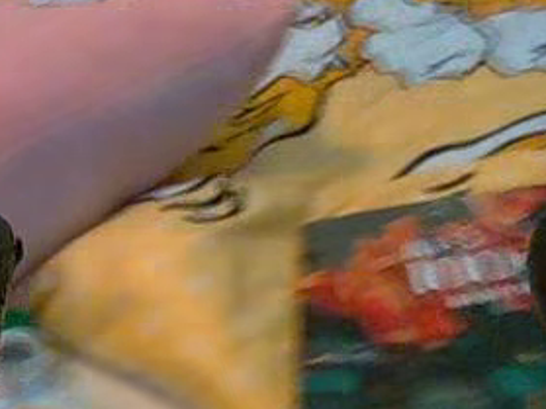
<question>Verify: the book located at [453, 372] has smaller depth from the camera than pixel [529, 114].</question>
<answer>yep</answer>
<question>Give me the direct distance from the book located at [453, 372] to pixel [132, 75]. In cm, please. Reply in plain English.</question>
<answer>The vector from the book located at [453, 372] to pixel [132, 75] has a length of 21 centimeters.</answer>
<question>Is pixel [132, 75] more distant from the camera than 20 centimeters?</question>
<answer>yep</answer>
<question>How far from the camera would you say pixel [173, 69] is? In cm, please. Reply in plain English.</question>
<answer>The estimated depth of pixel [173, 69] from the camera is 41 centimeters.</answer>
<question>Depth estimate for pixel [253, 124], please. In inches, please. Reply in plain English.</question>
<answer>Measured from the camera, pixel [253, 124] is 21 inches away.</answer>
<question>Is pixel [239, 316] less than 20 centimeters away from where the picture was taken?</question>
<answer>nope</answer>
